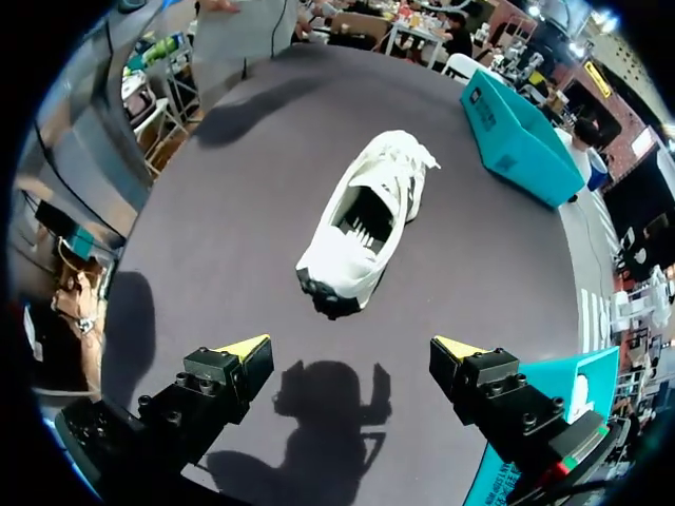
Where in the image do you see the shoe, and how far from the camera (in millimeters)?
(364, 226), 257 millimeters

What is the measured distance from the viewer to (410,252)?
300 mm

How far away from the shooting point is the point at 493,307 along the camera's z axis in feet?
0.96

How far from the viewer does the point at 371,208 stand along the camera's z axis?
0.857 ft

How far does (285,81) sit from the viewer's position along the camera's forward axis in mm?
416

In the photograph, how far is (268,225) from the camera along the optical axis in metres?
0.28

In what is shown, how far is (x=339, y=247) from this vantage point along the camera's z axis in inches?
7.23

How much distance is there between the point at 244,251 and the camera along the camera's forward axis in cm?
26.1

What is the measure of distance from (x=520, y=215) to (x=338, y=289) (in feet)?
1.46

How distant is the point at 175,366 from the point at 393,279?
0.31 m

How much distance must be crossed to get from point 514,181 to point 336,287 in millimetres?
509

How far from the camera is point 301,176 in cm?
31.4

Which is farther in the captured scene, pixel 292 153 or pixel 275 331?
pixel 292 153

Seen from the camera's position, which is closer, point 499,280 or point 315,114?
point 499,280

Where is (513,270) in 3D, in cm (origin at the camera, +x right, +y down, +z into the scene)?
(28.9, 2.0, 32.4)

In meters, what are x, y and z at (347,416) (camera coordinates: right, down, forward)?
(-0.006, 0.184, 0.212)

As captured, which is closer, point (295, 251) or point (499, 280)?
point (295, 251)

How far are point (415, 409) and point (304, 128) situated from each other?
0.48m
